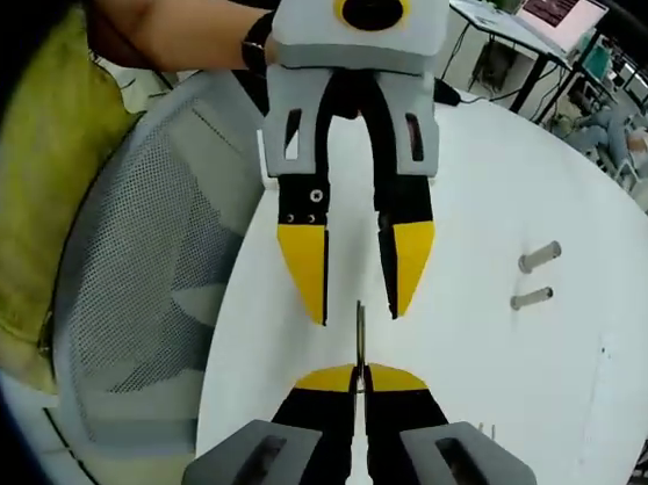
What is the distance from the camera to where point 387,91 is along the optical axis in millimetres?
102

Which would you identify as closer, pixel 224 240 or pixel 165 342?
pixel 165 342

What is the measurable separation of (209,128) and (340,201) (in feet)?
0.582

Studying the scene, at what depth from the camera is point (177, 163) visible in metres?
0.210

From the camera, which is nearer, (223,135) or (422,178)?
(422,178)

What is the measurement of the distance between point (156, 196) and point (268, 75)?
173 mm

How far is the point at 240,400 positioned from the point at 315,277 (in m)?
0.197

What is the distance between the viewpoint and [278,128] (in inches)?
4.02

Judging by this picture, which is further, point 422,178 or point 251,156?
point 251,156

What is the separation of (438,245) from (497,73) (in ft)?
7.405

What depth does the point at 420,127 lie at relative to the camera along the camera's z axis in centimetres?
10.5

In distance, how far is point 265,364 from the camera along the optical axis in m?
0.221

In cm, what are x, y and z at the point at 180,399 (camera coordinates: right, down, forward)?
(-17.8, 17.9, 21.0)

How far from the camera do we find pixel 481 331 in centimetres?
21.7

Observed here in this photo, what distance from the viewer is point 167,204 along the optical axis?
21.1 cm

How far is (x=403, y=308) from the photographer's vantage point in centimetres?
11.1

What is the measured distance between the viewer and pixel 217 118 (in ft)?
0.778

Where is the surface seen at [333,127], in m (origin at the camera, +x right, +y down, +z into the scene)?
(0.011, -0.172, 0.339)

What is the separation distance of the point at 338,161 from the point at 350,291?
170mm

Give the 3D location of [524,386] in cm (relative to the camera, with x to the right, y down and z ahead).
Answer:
(23.6, 17.3, 18.2)

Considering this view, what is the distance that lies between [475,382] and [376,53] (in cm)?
29.6
